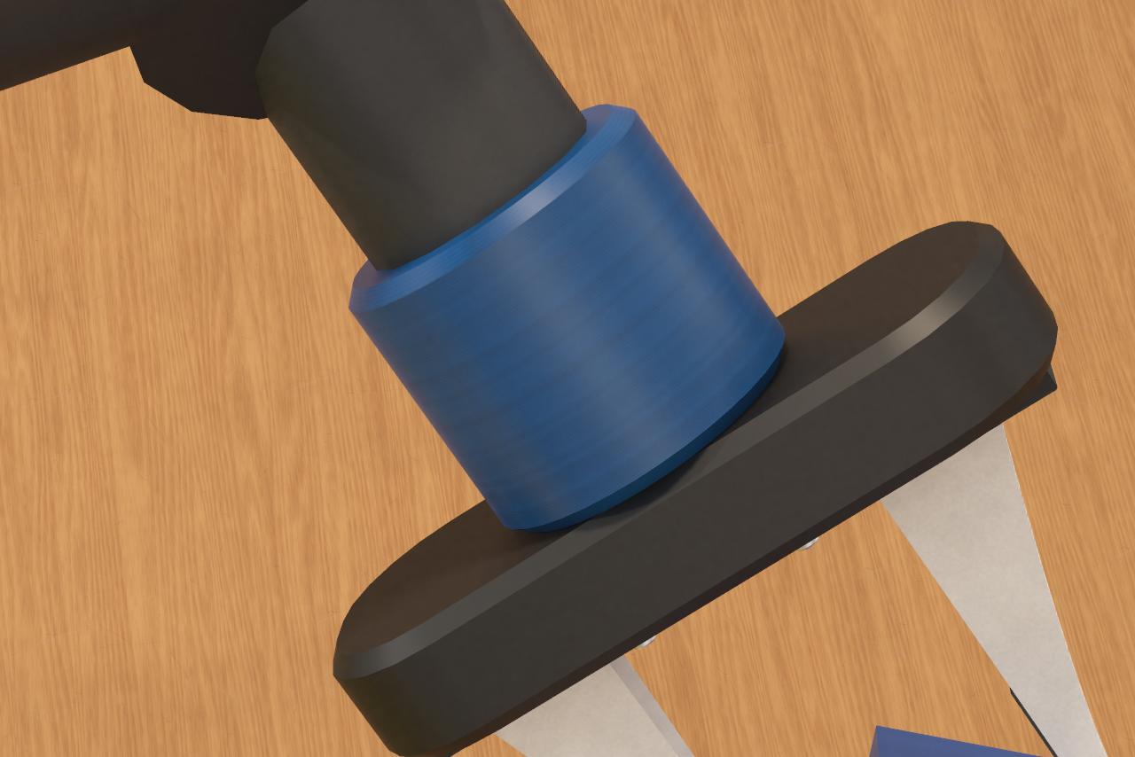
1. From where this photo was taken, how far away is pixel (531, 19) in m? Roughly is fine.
2.01 metres.
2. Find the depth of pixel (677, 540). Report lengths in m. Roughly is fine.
0.55 metres.
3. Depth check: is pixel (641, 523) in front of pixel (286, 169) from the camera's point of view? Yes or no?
Yes.
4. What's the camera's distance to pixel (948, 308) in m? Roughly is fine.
0.54 metres.
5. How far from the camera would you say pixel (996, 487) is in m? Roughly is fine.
0.57 metres.
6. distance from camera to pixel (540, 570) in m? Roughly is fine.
0.55 metres.
